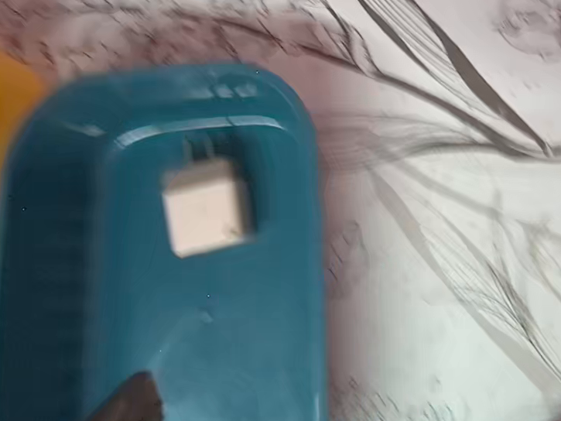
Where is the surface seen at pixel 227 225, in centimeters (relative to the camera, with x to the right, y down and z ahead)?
(-2.6, 0.6, 30.9)

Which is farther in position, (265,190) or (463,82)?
(265,190)

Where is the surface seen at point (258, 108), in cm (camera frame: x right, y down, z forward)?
(-1.2, -6.0, 32.7)

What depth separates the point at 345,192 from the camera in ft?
1.042

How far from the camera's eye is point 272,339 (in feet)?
1.071

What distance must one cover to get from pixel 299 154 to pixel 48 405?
0.178 meters

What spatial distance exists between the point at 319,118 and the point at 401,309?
0.117 meters

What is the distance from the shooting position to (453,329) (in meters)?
0.298

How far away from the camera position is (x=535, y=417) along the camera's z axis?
28.4cm

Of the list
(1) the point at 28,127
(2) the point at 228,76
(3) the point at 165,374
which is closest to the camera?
(2) the point at 228,76

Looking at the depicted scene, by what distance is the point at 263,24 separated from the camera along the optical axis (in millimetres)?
336

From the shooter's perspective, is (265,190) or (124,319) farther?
(124,319)

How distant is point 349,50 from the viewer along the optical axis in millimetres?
319

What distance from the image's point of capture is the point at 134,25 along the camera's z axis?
0.362 meters

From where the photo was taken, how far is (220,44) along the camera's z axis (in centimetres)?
34.6

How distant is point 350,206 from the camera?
31.7 centimetres

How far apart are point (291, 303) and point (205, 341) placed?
54 mm

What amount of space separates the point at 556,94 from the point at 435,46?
0.260 feet

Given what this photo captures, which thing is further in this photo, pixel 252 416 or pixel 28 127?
pixel 252 416

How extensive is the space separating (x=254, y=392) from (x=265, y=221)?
8.9 centimetres

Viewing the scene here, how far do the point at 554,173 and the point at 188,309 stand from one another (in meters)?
0.229

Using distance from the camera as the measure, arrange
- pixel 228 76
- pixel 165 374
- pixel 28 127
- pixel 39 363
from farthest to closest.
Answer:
pixel 165 374
pixel 39 363
pixel 28 127
pixel 228 76

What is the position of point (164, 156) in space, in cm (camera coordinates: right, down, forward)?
(-7.0, -3.4, 35.1)
